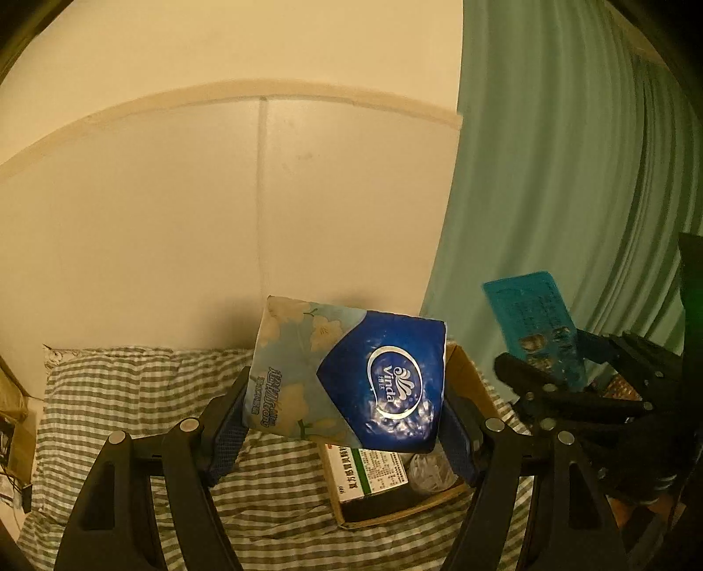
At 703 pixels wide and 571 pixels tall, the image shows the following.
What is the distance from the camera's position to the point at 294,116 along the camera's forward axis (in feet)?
1.026

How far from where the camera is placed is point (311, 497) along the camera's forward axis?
0.297m

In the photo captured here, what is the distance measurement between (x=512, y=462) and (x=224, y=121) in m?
0.418

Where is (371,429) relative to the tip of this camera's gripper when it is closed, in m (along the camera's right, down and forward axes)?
(0.010, 0.014, -0.038)

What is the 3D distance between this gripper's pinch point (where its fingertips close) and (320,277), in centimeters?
36.0

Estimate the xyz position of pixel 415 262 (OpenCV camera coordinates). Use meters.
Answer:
(0.153, -0.076, 0.555)

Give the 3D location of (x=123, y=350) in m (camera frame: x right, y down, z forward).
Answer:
(-0.419, 0.099, 0.381)

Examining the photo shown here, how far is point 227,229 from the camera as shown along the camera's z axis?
369mm

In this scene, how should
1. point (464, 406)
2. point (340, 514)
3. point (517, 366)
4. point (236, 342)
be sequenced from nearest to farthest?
1. point (464, 406)
2. point (517, 366)
3. point (340, 514)
4. point (236, 342)

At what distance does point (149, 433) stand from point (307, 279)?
387 mm

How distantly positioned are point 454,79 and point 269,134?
35.7 centimetres

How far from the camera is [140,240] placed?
31.4 cm

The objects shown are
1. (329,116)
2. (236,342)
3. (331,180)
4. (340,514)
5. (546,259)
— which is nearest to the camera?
(340,514)

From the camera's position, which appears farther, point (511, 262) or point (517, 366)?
point (511, 262)

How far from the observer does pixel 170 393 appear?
363mm

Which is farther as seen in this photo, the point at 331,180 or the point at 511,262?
the point at 511,262

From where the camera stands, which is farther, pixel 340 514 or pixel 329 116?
pixel 329 116

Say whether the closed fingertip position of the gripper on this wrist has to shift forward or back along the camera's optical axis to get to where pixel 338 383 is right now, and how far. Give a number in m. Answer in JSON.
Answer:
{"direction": "back", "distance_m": 0.030}

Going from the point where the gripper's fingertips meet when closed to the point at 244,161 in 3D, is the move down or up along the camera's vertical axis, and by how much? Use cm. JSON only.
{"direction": "up", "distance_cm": 22.6}

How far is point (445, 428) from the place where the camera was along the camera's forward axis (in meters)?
0.086

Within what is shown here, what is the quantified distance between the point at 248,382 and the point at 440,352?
0.261 ft

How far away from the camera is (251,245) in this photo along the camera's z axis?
397 millimetres

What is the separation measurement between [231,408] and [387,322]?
70mm

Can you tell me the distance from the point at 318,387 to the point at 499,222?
70.4cm

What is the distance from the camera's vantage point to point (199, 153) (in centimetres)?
29.1

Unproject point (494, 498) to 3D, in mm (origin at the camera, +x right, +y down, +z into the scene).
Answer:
(37, 49, 45)

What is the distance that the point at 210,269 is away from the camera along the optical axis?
0.388m
